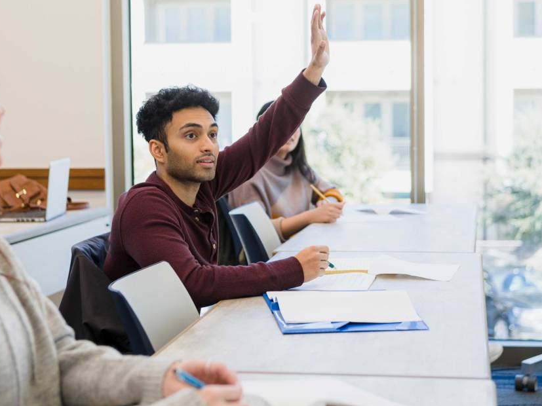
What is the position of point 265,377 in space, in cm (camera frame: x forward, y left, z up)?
(140, 1, -31)

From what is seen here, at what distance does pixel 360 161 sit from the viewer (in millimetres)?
4205

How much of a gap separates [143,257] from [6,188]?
202 cm

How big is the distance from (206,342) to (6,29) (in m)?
3.21

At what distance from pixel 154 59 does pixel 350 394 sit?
3436mm

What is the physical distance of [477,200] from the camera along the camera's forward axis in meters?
4.06

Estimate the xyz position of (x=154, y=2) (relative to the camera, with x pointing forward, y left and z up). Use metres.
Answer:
(4.39, 0.63, 1.10)

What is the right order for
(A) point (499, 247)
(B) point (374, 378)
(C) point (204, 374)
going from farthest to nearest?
(A) point (499, 247) > (B) point (374, 378) > (C) point (204, 374)

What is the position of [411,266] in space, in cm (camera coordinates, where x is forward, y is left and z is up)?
(240, -42, -19)

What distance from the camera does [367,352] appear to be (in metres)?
1.53

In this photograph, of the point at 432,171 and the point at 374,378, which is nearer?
the point at 374,378

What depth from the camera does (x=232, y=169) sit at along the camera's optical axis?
8.85 ft

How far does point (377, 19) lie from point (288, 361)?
2972 mm

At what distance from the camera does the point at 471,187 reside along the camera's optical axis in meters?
4.06

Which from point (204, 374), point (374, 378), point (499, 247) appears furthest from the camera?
point (499, 247)

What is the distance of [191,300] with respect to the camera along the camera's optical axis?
1.95 metres

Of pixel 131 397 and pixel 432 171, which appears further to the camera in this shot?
pixel 432 171

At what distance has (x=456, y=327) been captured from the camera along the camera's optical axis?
1.70m

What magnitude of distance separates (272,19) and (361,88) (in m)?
0.60

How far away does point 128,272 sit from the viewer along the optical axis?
2177 mm

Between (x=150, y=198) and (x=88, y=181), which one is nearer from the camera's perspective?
(x=150, y=198)

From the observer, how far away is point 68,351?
1244mm

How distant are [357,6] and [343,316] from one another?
8.88 ft
